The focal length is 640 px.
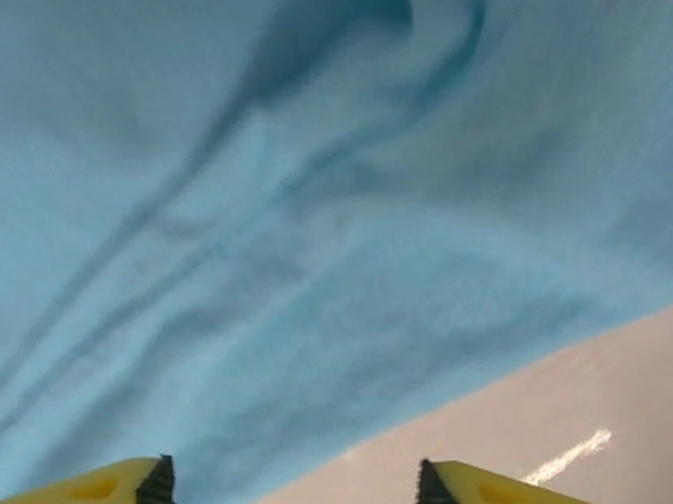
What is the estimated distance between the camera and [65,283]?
14.6 cm

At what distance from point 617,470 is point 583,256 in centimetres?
6.7

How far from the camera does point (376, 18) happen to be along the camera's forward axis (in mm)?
110

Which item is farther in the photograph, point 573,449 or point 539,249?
point 573,449

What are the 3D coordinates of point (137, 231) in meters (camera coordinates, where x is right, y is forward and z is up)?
(-0.044, 0.137, 0.004)

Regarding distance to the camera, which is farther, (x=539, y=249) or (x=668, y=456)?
(x=668, y=456)

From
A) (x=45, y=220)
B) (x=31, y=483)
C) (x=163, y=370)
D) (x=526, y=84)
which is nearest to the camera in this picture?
(x=526, y=84)

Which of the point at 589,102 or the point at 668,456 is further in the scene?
the point at 668,456

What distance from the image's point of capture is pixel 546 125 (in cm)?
11.8

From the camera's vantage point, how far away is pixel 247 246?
0.137 metres

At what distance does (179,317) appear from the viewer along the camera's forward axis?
0.149 m

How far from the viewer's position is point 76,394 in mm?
166

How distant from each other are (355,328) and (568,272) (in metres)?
0.047

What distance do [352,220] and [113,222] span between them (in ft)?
0.172

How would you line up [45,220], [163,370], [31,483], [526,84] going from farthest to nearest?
1. [31,483]
2. [163,370]
3. [45,220]
4. [526,84]

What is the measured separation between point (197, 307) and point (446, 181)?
0.209 ft

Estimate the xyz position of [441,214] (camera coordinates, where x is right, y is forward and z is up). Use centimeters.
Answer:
(2.1, 12.9, 0.8)

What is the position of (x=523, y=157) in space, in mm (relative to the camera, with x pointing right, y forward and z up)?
(35, 122, 18)

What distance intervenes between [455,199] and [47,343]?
107 mm

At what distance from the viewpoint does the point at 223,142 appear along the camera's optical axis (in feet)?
0.409

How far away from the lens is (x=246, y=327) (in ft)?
0.488

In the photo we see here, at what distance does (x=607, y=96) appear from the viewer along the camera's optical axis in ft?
0.377
